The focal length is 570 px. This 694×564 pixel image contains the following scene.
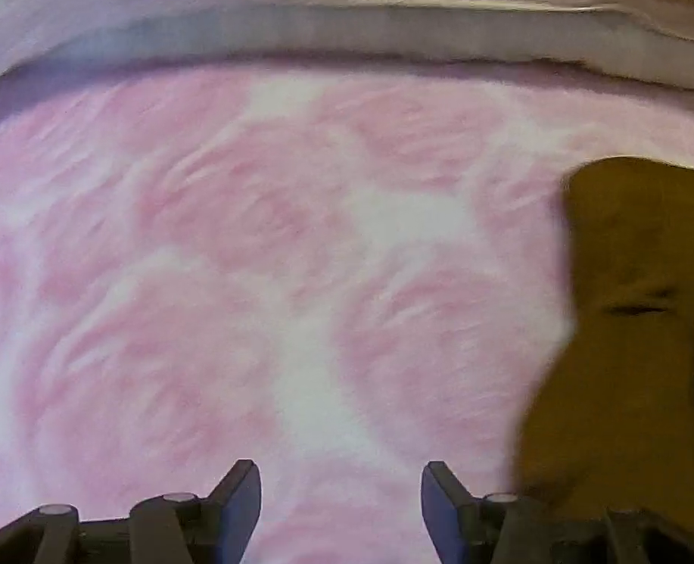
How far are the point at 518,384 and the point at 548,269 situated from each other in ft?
0.282

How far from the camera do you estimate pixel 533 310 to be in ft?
1.022

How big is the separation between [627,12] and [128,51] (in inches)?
15.99

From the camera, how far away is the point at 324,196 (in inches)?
13.39

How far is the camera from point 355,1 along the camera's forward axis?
37.2 cm

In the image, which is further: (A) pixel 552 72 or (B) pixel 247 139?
(A) pixel 552 72

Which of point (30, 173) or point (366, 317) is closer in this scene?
point (366, 317)

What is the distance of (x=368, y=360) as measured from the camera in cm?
27.7

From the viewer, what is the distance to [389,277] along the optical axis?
31.0cm

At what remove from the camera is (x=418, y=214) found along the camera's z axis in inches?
13.44

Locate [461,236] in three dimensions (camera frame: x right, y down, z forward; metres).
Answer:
(0.068, -0.028, 0.336)

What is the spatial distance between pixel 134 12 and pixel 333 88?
6.07 inches

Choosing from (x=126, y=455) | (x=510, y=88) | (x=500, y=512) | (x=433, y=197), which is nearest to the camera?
(x=500, y=512)

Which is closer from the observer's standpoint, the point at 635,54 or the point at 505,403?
the point at 505,403

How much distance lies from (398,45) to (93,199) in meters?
0.246

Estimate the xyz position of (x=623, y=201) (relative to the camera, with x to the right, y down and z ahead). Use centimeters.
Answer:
(18.8, -5.9, 35.6)

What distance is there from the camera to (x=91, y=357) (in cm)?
25.9

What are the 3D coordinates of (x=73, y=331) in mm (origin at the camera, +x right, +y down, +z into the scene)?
(-140, 23, 266)

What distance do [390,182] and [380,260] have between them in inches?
2.51

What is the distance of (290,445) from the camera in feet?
0.805

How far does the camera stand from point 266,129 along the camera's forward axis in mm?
369

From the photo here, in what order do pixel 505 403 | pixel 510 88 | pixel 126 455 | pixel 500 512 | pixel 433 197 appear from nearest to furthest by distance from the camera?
pixel 500 512 < pixel 126 455 < pixel 505 403 < pixel 433 197 < pixel 510 88

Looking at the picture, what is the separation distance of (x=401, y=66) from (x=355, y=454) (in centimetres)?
31.4
